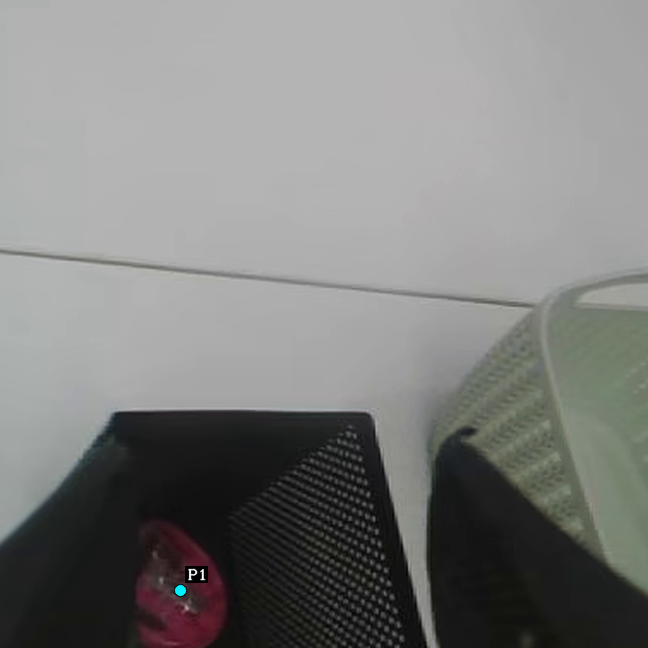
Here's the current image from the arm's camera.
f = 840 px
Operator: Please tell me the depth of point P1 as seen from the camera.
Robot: 10.5 in
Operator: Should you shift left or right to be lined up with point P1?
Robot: left
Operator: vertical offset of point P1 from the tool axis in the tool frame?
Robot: 4.5 in down
